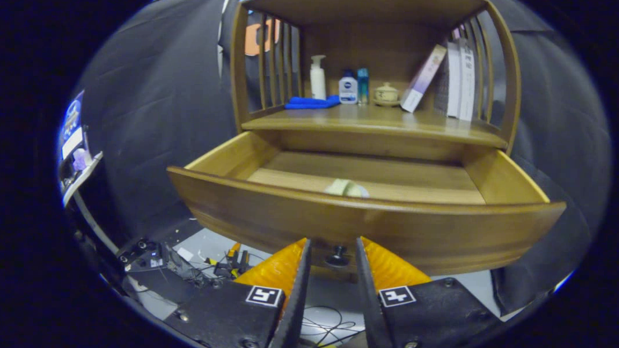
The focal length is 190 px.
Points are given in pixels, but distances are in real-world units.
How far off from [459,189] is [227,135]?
49.84 inches

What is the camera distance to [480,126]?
0.269 meters

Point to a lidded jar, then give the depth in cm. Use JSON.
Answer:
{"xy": [386, 94], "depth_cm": 46.1}

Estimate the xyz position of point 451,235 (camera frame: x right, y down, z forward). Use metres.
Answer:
(0.108, 0.058, 0.106)

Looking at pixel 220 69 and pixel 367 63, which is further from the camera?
pixel 220 69

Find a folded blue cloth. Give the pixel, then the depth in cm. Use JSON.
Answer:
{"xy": [311, 103], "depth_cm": 49.6}

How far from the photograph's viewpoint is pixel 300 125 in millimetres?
322

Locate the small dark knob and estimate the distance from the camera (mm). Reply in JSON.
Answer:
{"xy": [338, 255], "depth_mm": 156}

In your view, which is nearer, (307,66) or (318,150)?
(318,150)

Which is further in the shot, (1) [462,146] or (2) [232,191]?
(1) [462,146]

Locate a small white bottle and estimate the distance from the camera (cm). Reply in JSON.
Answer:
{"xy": [348, 88], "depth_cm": 53.0}

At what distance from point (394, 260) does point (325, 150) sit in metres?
0.399

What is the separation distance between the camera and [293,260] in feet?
0.377

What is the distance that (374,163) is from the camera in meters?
0.406

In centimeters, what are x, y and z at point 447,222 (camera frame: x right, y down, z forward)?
(9.5, 4.1, 10.0)

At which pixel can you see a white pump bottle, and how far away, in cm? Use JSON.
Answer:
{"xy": [318, 77], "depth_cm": 50.4}

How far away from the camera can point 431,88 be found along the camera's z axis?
44.5 cm

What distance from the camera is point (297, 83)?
0.589m

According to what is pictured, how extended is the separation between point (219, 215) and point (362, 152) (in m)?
0.357

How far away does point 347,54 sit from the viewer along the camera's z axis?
48.8 cm

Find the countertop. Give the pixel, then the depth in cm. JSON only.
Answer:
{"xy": [376, 122], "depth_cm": 29.9}

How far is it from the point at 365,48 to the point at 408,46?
14.8cm

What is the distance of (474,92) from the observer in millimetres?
272
